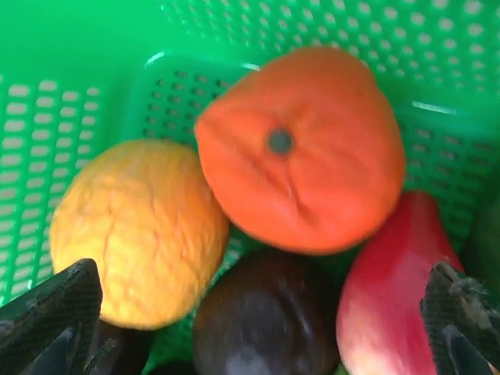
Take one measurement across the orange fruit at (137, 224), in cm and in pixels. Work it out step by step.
True size ≈ 6.7 cm
Opposite edges: (82, 170), (204, 290)
Size in pixels = √((204 − 82)² + (290 − 170)²) = 171 px
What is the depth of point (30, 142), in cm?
17.2
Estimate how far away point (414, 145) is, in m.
0.171
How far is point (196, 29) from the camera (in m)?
0.171
